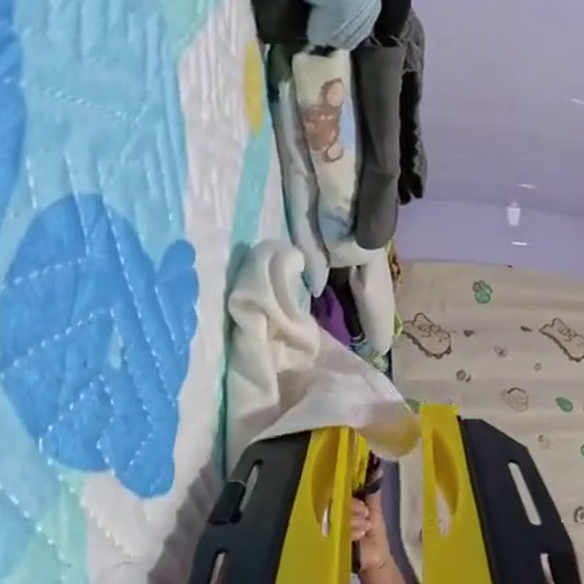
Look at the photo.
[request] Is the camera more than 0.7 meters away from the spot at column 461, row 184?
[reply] Yes.
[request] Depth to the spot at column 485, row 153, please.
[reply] Approximately 1.5 meters.
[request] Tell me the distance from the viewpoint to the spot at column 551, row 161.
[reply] Approximately 1.5 meters.
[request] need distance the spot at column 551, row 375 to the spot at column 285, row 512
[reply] Approximately 1.6 meters.
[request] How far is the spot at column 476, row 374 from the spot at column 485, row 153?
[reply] Approximately 1.0 meters.
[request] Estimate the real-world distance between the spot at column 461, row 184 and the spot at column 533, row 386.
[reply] Approximately 1.0 meters.
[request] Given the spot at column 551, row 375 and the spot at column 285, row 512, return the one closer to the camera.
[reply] The spot at column 285, row 512.
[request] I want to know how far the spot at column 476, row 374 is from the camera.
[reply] Approximately 1.3 meters.
